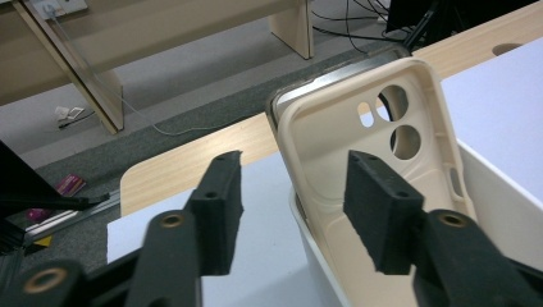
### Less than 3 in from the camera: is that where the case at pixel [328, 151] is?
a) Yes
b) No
b

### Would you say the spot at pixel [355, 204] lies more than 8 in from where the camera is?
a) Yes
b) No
b

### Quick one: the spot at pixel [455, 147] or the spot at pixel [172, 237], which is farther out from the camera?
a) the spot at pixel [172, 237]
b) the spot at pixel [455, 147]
b

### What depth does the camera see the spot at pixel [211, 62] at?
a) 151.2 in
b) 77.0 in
b

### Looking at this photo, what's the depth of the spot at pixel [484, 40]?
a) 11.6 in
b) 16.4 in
b

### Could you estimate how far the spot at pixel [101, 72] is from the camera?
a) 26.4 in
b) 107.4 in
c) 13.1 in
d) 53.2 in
d

